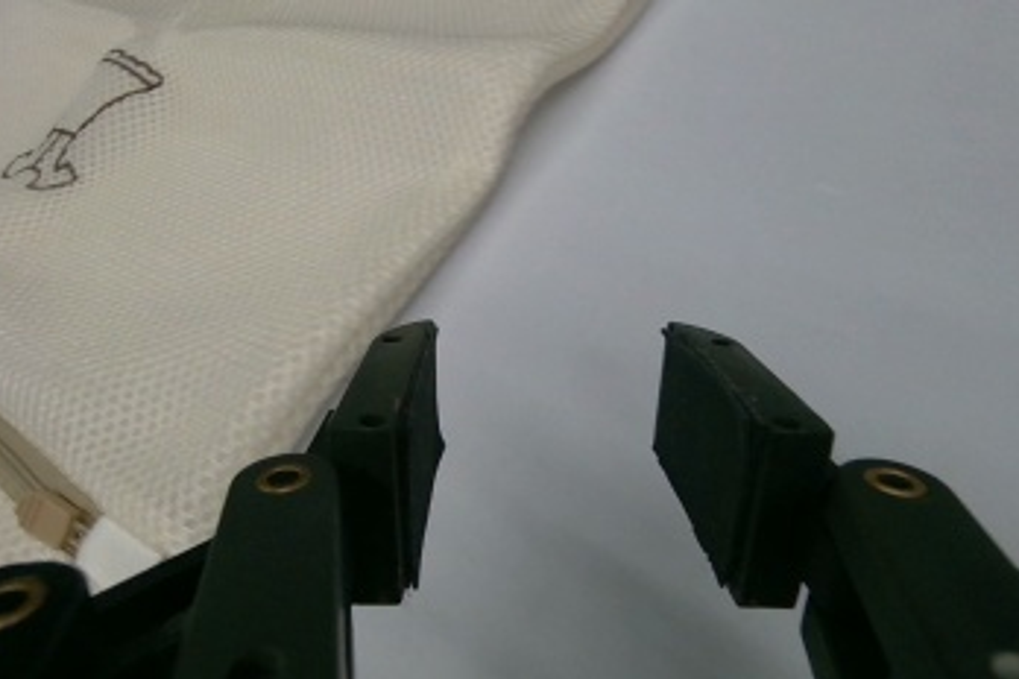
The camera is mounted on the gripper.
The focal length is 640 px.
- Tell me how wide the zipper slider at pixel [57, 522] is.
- 1.2 centimeters
